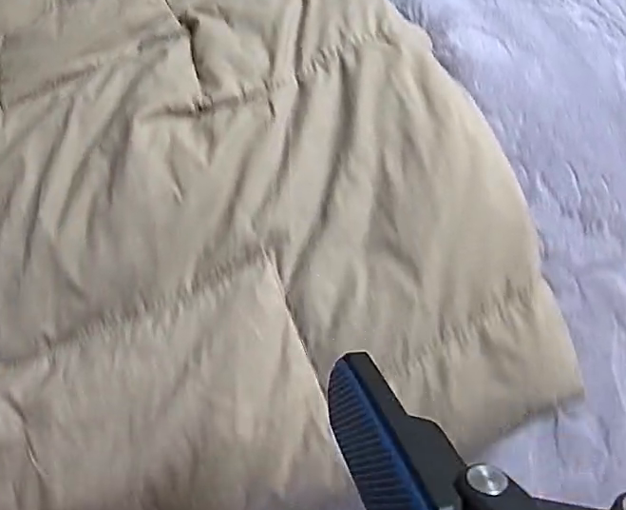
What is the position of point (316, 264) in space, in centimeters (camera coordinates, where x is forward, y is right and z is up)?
(19.5, 0.1, -0.3)

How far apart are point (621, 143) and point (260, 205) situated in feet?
0.58

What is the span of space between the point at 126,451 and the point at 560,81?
0.814 feet

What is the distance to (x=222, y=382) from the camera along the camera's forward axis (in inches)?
7.31

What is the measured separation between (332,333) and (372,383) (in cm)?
8.4

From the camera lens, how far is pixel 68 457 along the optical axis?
18.6 cm

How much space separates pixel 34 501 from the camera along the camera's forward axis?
187 millimetres

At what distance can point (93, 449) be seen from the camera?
0.18 meters

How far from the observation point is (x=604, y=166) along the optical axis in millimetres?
247

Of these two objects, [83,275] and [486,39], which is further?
[486,39]

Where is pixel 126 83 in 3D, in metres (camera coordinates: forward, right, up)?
(0.219, -0.073, 0.069)

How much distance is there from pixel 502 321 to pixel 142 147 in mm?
142

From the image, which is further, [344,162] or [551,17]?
[551,17]

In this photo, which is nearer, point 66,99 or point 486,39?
point 66,99

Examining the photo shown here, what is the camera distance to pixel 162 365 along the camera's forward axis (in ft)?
0.62

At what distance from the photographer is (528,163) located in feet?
0.83

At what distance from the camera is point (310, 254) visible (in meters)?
0.20

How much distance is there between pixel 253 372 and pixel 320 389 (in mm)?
23

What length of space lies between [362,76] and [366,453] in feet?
0.51

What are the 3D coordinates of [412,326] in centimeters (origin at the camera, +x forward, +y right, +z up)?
(19.0, 3.3, -2.3)

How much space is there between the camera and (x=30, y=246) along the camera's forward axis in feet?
0.67
